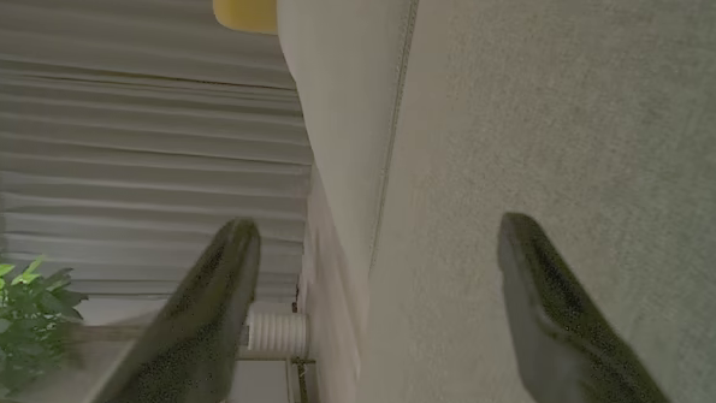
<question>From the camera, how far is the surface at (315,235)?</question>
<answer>Around 142.9 in.</answer>
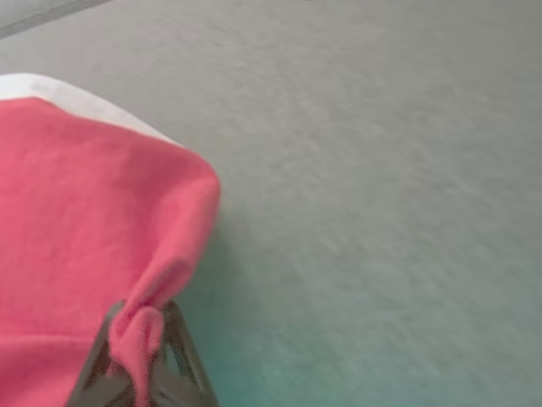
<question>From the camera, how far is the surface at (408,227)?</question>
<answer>Around 6.4 in.</answer>
